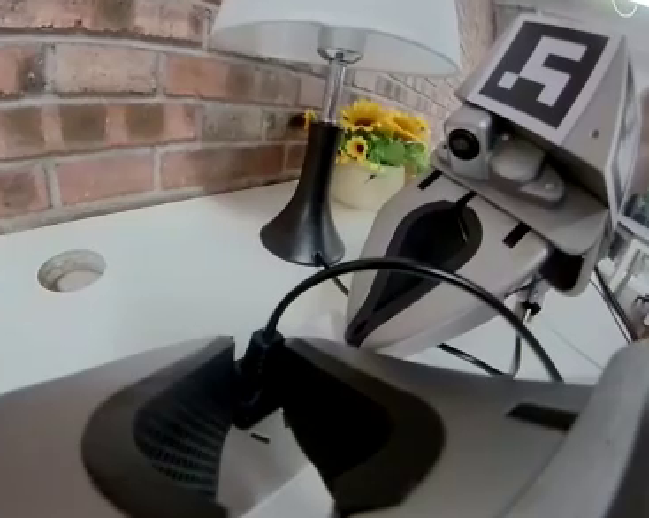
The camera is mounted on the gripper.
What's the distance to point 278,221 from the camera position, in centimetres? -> 27.8 cm
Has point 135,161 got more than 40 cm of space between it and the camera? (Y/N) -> N
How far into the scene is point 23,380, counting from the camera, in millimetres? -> 86 mm
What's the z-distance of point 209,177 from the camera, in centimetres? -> 33.3 cm
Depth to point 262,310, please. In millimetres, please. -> 203 mm
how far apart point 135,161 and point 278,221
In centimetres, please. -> 18.0 cm
